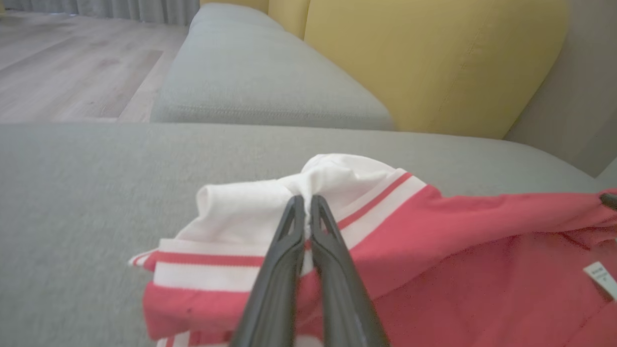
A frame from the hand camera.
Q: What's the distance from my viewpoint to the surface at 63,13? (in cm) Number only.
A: 258.3
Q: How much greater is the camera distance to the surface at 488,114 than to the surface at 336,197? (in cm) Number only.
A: 47.3
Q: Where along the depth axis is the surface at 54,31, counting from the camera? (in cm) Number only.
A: 196.1
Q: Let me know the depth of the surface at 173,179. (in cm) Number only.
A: 21.8
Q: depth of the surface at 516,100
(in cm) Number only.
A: 60.5
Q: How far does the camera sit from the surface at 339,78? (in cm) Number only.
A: 72.7
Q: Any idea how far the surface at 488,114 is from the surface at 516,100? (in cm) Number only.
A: 8.2
